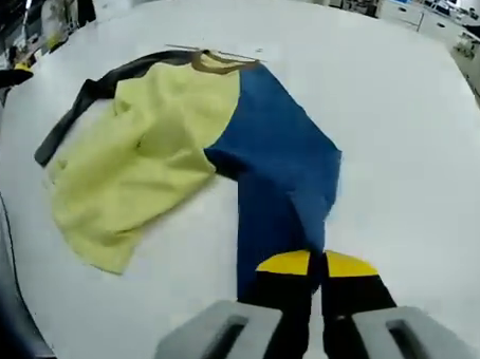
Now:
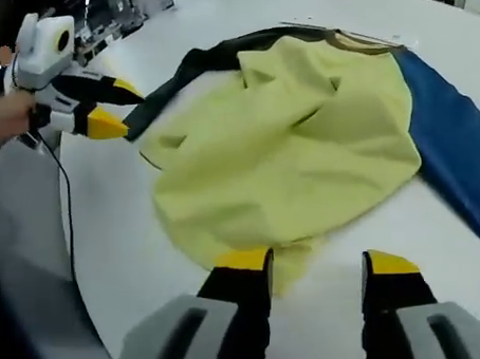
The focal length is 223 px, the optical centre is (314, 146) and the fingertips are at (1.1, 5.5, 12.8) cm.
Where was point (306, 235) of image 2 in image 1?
[128, 229]
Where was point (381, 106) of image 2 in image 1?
[183, 126]
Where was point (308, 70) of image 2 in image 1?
[157, 96]
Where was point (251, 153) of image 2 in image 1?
[105, 171]
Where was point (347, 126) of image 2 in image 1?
[165, 144]
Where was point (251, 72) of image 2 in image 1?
[119, 102]
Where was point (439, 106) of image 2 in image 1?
[266, 116]
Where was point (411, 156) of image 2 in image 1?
[203, 165]
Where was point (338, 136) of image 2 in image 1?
[161, 153]
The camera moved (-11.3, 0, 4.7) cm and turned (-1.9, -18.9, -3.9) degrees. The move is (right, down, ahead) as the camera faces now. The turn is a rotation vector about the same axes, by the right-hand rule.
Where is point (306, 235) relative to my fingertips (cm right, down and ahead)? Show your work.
Match in image 1: (128, 229)
Lens distortion: too large to triangulate
Estimated depth ≈ 14.1 cm
Right of the camera ≈ -0.5 cm
Down from the camera ≈ 6.0 cm
From the fingertips = (right, down, depth) - fingertips = (-0.5, 6.0, 14.1) - (1.1, 5.5, 12.8) = (-1.6, 0.5, 1.3) cm
Would closing now pinch that exact spot? maybe
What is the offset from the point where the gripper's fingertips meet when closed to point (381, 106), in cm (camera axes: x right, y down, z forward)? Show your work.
Match in image 1: (183, 126)
Lens distortion: too large to triangulate
Estimated depth ≈ 18.6 cm
Right of the camera ≈ 5.8 cm
Down from the camera ≈ -3.5 cm
From the fingertips = (right, down, depth) - fingertips = (5.8, -3.5, 18.6) - (1.1, 5.5, 12.8) = (4.7, -9.0, 5.8) cm
Would closing now pinch that exact spot? no
